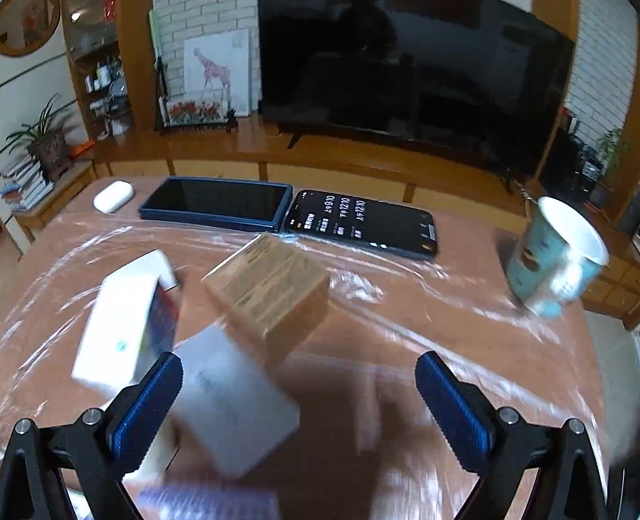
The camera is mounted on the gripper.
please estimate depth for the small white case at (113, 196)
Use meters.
0.284
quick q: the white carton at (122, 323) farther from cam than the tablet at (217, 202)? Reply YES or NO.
NO
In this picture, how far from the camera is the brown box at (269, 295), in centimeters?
15.7
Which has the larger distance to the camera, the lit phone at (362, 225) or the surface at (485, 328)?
lit phone at (362, 225)
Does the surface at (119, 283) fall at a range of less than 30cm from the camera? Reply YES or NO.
YES
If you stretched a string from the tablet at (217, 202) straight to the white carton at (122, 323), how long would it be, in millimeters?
162
